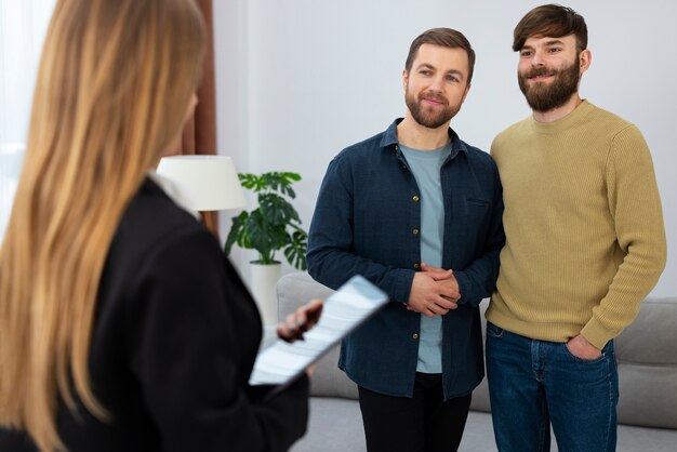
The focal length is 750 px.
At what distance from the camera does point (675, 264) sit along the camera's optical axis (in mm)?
3730

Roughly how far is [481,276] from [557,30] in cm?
73

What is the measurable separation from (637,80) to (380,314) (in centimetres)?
227

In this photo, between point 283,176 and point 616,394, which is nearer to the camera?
point 616,394

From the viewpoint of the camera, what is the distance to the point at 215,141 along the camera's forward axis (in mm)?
4539

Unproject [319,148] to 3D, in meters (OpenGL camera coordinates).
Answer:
(-0.11, 0.46, -4.46)

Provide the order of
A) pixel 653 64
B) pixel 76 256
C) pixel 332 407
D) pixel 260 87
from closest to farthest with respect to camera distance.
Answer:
pixel 76 256, pixel 332 407, pixel 653 64, pixel 260 87

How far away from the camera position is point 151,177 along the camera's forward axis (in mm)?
1019

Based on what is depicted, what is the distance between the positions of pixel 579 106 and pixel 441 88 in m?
0.39

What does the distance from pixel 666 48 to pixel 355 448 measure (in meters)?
2.42

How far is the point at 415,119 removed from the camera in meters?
2.16

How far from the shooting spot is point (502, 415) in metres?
2.21

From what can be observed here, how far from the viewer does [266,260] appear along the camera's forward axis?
13.9 feet

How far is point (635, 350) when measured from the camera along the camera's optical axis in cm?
289

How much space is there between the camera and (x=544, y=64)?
7.06 feet

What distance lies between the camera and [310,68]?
4.42m

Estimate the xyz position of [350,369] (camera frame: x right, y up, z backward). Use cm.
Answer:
(4, -42, -218)

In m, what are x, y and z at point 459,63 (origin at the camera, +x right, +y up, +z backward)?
(0.35, 0.47, -2.16)

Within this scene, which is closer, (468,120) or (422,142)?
(422,142)

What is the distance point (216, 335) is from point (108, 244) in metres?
0.17

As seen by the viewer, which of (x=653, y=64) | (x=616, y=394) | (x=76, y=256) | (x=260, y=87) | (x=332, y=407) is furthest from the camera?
(x=260, y=87)

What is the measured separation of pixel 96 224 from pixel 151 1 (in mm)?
292

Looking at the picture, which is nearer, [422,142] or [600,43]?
[422,142]
